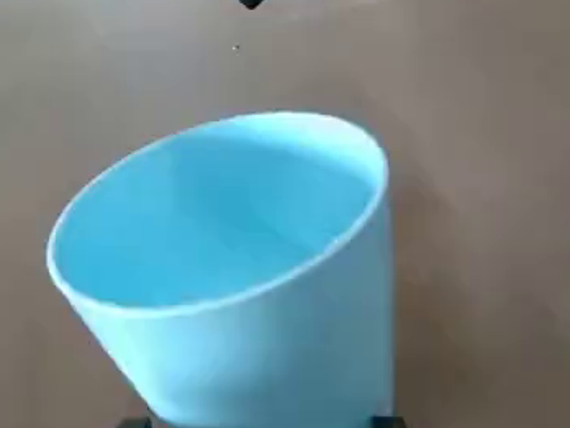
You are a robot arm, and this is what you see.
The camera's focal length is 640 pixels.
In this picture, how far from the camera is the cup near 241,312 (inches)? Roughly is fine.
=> Roughly 4 in from the viewpoint.
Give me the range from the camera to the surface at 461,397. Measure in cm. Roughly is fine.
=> Around 18 cm.
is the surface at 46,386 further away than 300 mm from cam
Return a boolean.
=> false
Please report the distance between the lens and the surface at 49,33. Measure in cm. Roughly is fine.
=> 67 cm.
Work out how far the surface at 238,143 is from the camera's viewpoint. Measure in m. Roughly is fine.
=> Somewhere near 0.17 m.
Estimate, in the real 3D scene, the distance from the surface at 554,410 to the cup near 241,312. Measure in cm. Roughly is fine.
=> Around 11 cm.
